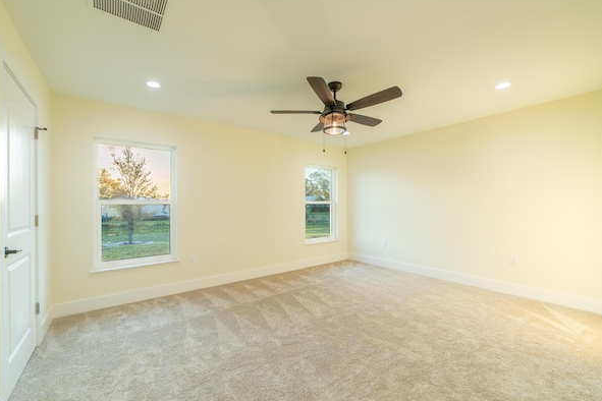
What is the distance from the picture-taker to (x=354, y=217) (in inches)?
222

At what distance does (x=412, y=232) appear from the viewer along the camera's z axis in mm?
4650

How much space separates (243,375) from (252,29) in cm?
249

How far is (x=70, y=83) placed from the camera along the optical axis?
8.74 ft

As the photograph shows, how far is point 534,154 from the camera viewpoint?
11.1 feet

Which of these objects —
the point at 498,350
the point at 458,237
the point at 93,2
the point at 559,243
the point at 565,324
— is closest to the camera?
the point at 93,2

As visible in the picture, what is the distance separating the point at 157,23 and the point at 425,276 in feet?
15.6

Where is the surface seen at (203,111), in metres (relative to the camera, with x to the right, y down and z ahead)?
(-1.31, -1.19, 3.47)

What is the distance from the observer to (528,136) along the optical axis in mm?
3410

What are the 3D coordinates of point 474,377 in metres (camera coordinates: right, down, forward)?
(1.24, 1.27, 1.86)

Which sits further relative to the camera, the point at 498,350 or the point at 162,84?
the point at 162,84

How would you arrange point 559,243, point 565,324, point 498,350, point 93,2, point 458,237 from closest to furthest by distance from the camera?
point 93,2, point 498,350, point 565,324, point 559,243, point 458,237

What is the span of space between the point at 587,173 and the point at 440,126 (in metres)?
1.82

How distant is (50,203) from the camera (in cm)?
279

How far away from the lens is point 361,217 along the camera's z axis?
5.51m

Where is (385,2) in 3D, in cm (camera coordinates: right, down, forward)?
(52, -123, 163)

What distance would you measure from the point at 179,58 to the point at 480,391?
133 inches

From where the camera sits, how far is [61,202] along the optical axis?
289cm

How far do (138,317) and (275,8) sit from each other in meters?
3.22

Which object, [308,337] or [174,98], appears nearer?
[308,337]

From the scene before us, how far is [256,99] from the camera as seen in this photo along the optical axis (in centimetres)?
306

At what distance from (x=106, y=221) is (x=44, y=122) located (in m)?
1.24
